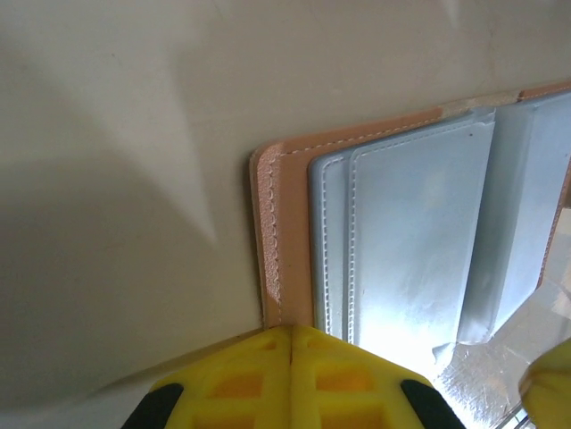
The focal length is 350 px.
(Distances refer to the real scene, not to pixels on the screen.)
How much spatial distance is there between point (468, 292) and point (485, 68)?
0.080m

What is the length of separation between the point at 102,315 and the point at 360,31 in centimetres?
8.1

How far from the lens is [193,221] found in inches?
2.79

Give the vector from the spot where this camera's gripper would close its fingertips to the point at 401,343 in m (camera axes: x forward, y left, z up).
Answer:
(0.018, -0.036, -0.007)

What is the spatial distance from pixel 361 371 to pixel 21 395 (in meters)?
0.063

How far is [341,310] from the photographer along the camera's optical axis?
90mm

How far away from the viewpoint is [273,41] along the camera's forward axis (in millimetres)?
68

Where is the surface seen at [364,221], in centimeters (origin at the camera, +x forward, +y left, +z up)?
(8.4, -1.9, -0.2)

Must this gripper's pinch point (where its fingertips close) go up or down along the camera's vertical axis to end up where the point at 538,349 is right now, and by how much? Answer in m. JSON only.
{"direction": "down", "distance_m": 0.060}

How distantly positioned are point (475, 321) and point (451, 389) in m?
0.059

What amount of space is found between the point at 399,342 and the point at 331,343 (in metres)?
0.042

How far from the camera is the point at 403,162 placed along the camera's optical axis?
0.084 m

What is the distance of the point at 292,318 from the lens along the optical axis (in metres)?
0.087

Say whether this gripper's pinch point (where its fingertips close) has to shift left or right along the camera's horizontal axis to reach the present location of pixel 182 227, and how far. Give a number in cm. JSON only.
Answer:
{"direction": "left", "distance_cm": 2.2}

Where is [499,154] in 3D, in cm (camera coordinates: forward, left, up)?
(11.2, -6.9, 1.9)

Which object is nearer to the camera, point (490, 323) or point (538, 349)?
point (490, 323)

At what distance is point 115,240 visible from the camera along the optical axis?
0.063m

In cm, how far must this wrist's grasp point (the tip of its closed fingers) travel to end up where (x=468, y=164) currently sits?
7.1

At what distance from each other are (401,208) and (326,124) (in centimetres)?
2.9

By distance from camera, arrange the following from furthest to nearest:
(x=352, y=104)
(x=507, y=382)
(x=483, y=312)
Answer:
(x=507, y=382) → (x=483, y=312) → (x=352, y=104)

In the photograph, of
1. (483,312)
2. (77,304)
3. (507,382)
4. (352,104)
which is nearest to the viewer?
(77,304)

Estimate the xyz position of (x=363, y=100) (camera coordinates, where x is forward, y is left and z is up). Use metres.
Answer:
(0.085, -0.019, 0.028)

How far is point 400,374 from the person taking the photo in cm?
6.6

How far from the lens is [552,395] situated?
0.084 meters

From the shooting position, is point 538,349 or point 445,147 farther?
point 538,349

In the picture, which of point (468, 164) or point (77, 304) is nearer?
point (77, 304)

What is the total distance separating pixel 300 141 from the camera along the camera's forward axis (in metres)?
0.074
